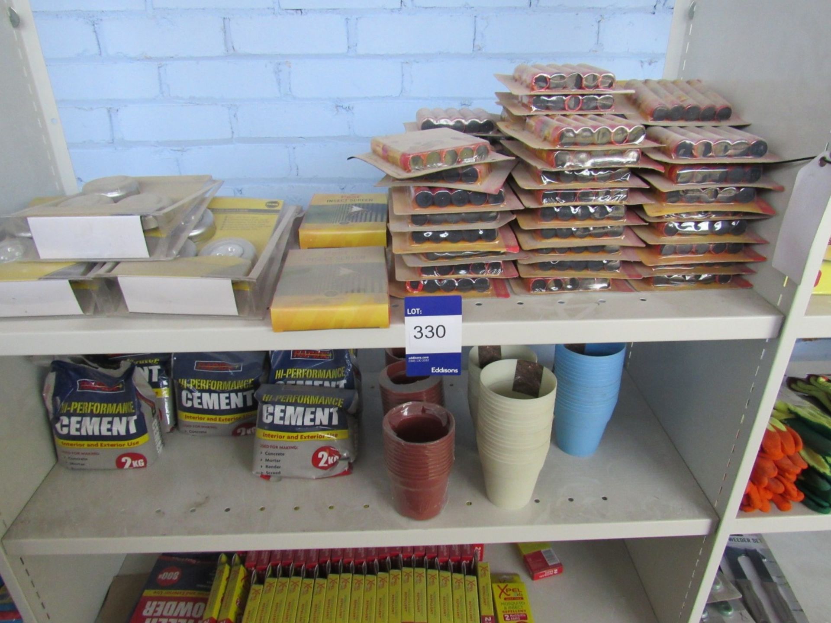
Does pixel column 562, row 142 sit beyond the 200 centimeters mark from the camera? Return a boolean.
false
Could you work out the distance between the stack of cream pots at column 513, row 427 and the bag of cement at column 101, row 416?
66.8 centimeters
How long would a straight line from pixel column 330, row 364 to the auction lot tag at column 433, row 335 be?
35.0 centimeters
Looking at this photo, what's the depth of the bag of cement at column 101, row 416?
116.9 centimeters
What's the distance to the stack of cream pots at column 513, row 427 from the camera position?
101.7 centimeters
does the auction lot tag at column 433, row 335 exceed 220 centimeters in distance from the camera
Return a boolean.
false
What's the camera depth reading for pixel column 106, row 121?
145.5 centimeters
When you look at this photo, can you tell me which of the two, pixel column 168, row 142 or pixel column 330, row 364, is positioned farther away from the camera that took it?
pixel column 168, row 142
